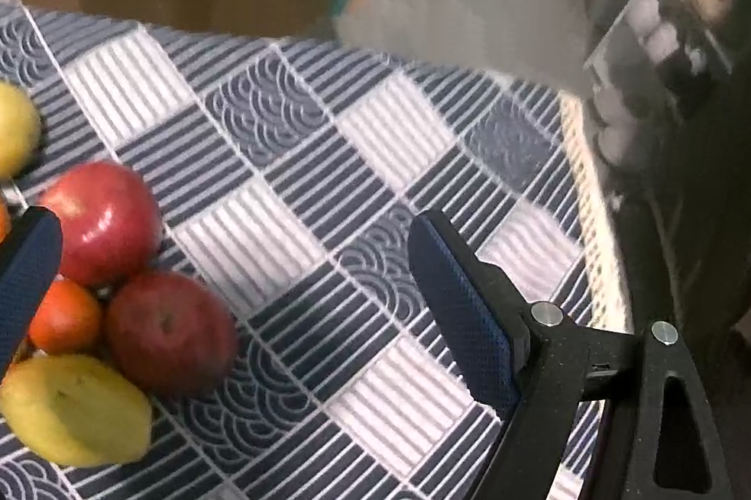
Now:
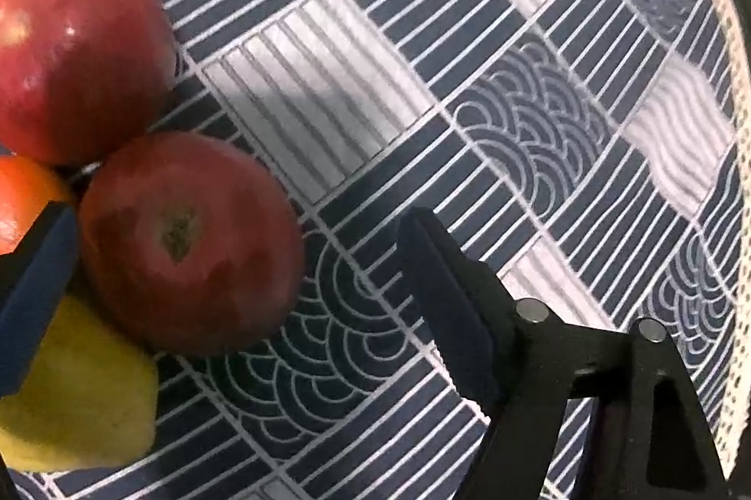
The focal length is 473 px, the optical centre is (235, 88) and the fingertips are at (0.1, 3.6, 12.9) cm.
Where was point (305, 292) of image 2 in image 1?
[239, 368]
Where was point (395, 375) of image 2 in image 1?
[302, 421]
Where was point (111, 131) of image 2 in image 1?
[125, 268]
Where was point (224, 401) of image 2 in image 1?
[190, 433]
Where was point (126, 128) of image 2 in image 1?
[134, 267]
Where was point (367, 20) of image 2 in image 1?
[281, 202]
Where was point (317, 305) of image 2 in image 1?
[248, 376]
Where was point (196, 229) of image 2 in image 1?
[176, 320]
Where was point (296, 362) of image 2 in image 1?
[236, 411]
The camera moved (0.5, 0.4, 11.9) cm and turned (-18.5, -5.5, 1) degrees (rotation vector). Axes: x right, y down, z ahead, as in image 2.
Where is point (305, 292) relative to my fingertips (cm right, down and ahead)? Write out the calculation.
In image 1: (239, 368)
Lens distortion: too large to triangulate
Estimated depth ≈ 16.3 cm
Right of the camera ≈ 2.6 cm
Down from the camera ≈ 7.6 cm
Offset = (right, down, depth) - fingertips = (2.6, 7.6, 16.3) - (0.1, 3.6, 12.9) = (2.5, 4.0, 3.4) cm
Between the fingers? no
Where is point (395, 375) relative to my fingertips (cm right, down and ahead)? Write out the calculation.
In image 1: (302, 421)
Lens distortion: too large to triangulate
Estimated depth ≈ 14.9 cm
Right of the camera ≈ 6.1 cm
Down from the camera ≈ 11.0 cm
Offset = (right, down, depth) - fingertips = (6.1, 11.0, 14.9) - (0.1, 3.6, 12.9) = (6.0, 7.4, 2.0) cm
Between the fingers? no
